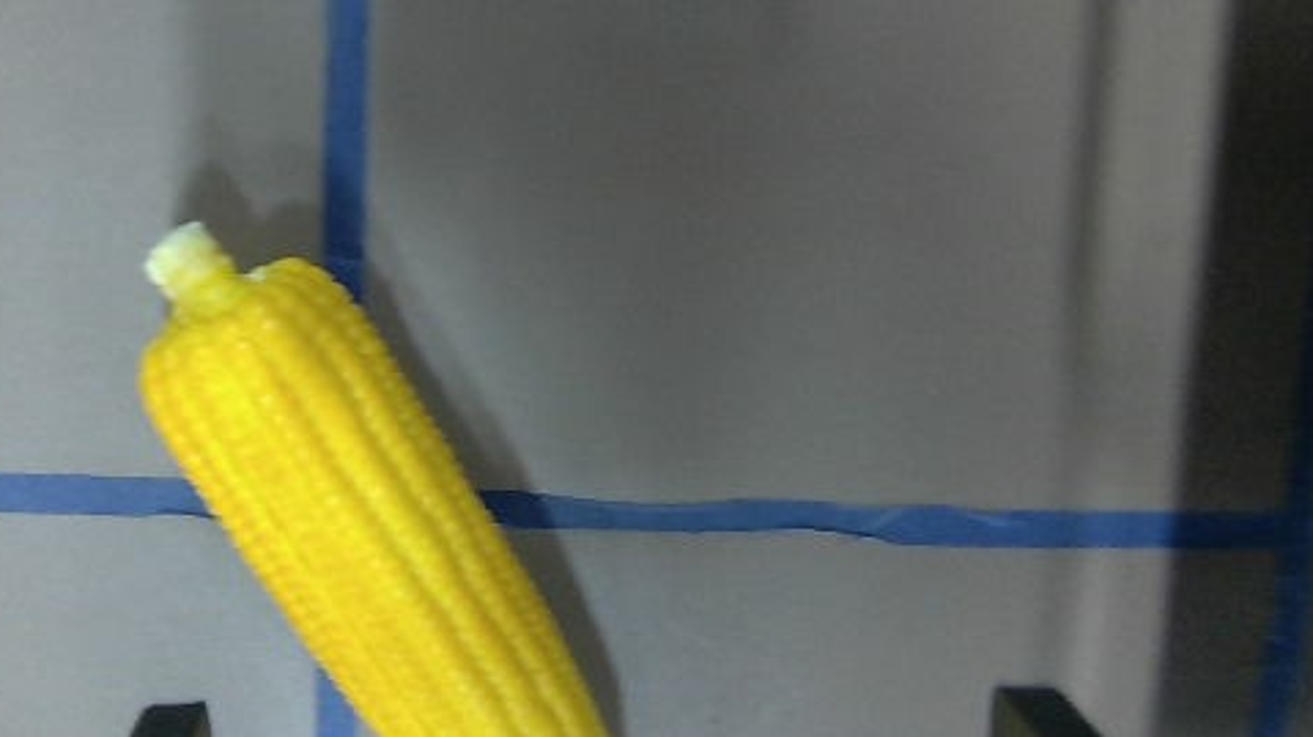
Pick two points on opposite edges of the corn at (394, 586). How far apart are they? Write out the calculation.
Real span ≈ 4.7 cm
Endpoints: (306, 645), (491, 522)
Apparent span = √((491 − 306)² + (645 − 522)²) = 222 px
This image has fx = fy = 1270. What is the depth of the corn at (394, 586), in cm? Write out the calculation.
Distance = focal length × real span ÷ apparent span = 1270 × 4.7 ÷ 222 = 26.9 cm
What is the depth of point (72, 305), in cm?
29.5
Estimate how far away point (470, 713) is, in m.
0.27
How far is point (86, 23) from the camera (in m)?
0.28
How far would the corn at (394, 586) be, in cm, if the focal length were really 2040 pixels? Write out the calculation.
Distance = focal length × real span ÷ apparent span = 2040 × 4.7 ÷ 222 = 43.2 cm
